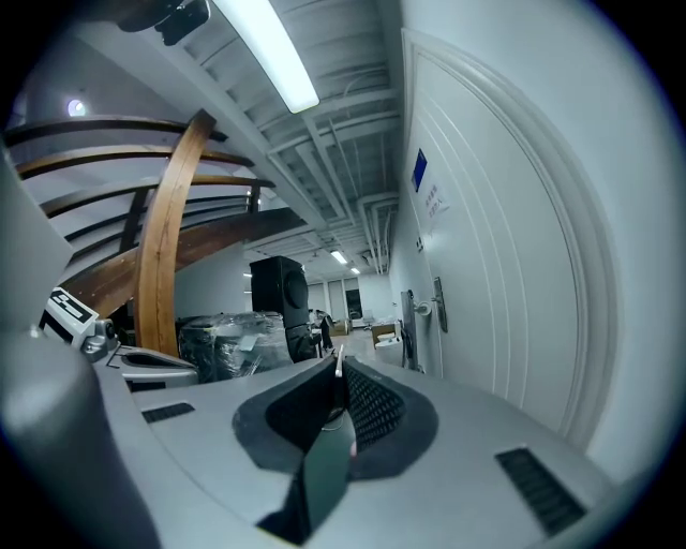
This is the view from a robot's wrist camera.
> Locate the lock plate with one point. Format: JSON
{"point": [441, 306]}
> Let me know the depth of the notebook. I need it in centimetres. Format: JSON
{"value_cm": null}
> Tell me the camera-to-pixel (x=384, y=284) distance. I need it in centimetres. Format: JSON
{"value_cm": 452}
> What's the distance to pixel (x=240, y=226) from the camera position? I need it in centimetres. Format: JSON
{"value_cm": 108}
